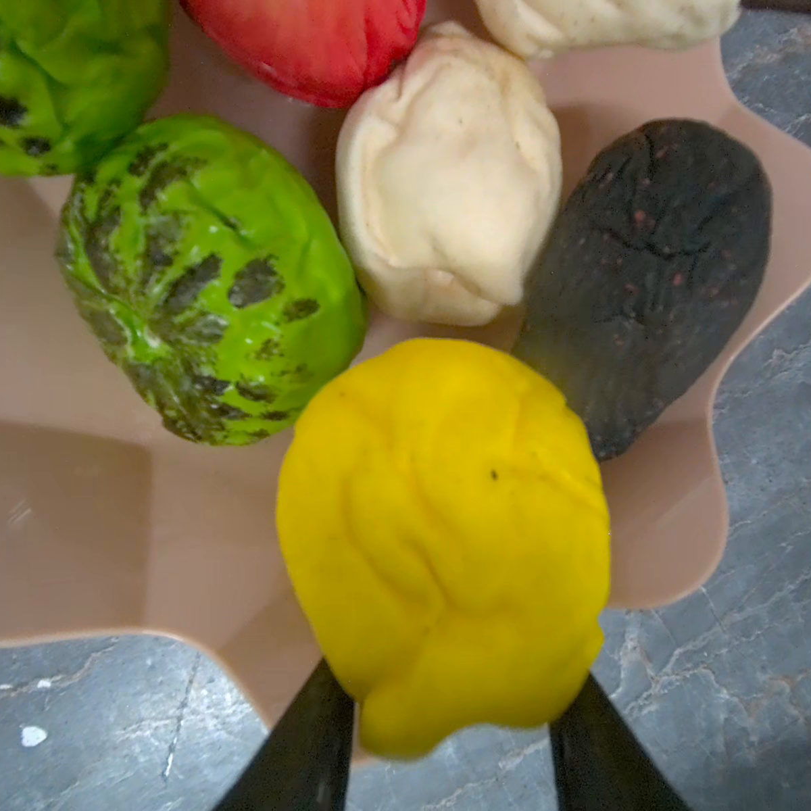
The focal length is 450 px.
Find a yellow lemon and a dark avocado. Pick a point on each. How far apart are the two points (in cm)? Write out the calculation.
Yellow lemon: at (443, 518), depth ≈ 6.9 cm
Dark avocado: at (655, 282), depth ≈ 10.3 cm
Difference across the image ≈ 6.3 cm
Depth difference = 10.3 − 6.9 = 3.4 cm
Distance = √(difference across the image² + depth difference²) = √(6.3² + 3.4²) = 7.2 cm
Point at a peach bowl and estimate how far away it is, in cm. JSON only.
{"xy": [10, 505], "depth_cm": 11.0}
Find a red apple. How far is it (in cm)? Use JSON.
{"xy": [311, 42], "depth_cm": 10.5}
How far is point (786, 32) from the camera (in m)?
0.198
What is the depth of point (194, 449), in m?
0.142
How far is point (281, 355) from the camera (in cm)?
10.2
